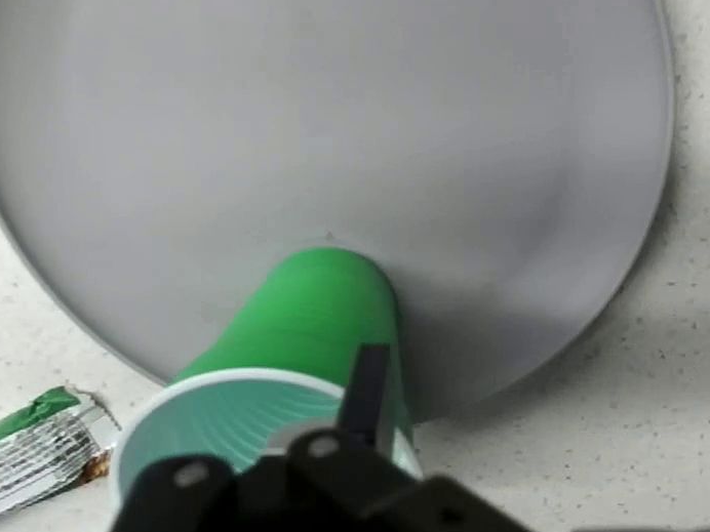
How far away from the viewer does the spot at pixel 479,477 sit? Depth: 36.2cm.
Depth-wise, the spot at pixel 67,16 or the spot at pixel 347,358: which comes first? The spot at pixel 347,358 is closer.
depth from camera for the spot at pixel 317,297 26.2cm from the camera.
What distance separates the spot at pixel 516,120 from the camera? Roughly 28.8cm.
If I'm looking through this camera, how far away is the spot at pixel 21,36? Roughly 29.4cm from the viewpoint.
